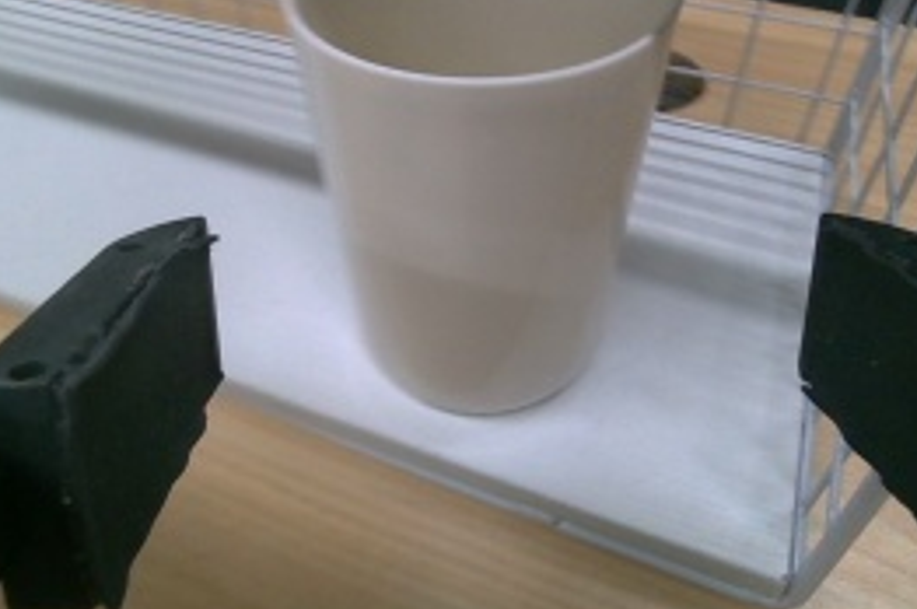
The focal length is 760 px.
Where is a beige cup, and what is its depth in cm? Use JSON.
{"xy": [484, 5], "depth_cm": 17.4}
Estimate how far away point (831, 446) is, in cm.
18.4
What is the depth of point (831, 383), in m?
0.086
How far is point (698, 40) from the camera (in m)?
0.334
